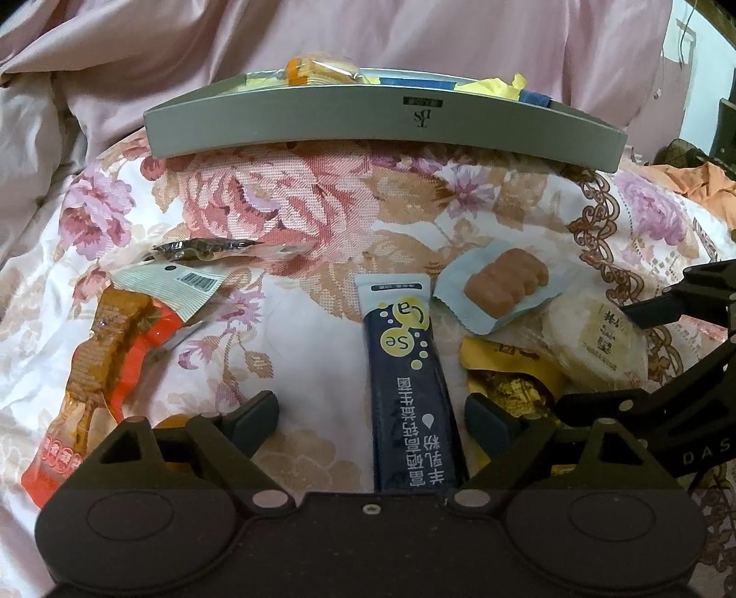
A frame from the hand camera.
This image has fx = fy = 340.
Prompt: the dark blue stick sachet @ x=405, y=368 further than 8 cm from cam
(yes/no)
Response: yes

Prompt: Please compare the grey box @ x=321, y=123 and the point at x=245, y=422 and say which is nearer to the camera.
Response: point at x=245, y=422

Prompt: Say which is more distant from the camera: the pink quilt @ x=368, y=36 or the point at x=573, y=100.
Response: point at x=573, y=100

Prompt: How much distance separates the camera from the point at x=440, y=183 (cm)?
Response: 22.3

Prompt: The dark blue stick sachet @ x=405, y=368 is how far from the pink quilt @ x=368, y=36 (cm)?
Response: 49.4

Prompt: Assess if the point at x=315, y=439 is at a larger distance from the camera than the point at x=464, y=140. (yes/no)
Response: no

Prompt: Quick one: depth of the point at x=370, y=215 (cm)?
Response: 23.5

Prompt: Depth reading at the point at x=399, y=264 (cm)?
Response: 21.8

